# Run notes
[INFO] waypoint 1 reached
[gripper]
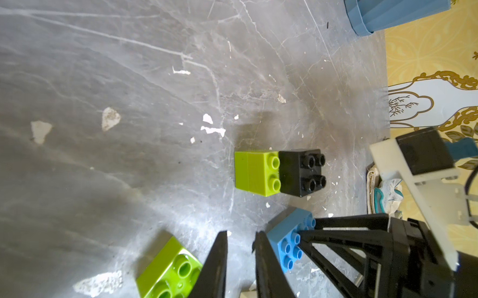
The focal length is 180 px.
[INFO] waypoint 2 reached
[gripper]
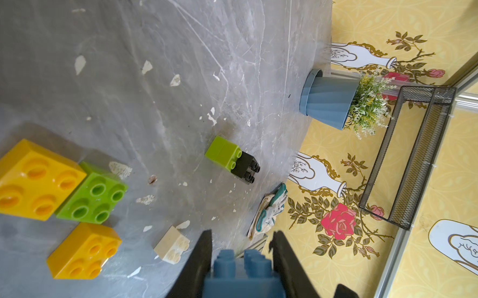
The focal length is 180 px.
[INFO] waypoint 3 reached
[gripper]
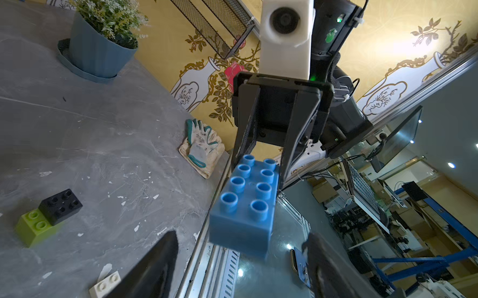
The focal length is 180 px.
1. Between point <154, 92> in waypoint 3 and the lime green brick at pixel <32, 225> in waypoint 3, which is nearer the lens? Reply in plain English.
The lime green brick at pixel <32, 225> in waypoint 3.
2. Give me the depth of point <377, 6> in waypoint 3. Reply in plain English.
Roughly 22.7 inches.
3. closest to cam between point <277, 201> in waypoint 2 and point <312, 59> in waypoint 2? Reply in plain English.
Point <312, 59> in waypoint 2, by the look of it.
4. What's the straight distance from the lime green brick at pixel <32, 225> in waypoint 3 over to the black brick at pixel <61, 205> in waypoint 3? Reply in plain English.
Around 1.3 inches.
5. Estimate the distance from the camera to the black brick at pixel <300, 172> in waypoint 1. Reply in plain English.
Somewhere near 5.2 inches.
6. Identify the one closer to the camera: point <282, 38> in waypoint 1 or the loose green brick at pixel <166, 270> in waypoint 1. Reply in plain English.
The loose green brick at pixel <166, 270> in waypoint 1 sits closer.
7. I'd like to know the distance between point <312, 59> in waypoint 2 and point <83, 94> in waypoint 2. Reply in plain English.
Best guess: 20.7 inches.
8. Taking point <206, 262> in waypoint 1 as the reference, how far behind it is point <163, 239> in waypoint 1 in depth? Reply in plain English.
Roughly 2.2 inches.
